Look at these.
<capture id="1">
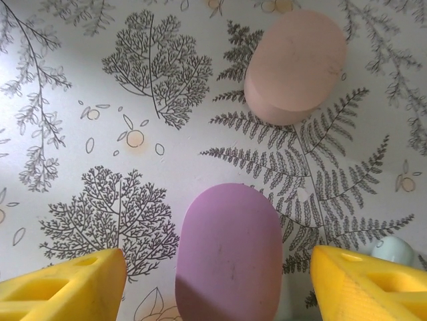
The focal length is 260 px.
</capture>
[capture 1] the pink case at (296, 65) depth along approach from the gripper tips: 0.06 metres.
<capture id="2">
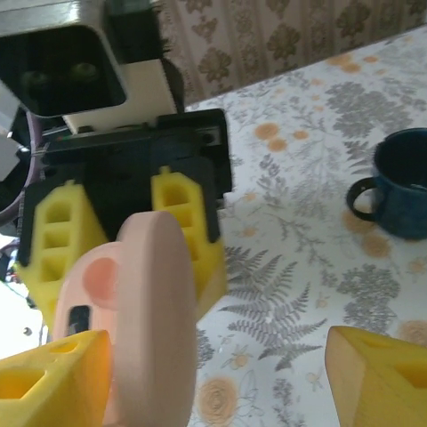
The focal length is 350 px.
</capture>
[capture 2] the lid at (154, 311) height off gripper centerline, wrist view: 0.02 metres up.
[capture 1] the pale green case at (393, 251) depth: 0.11 metres.
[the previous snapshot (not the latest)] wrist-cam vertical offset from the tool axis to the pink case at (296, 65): 0.06 metres up.
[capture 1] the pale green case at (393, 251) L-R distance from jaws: 0.08 metres to the right.
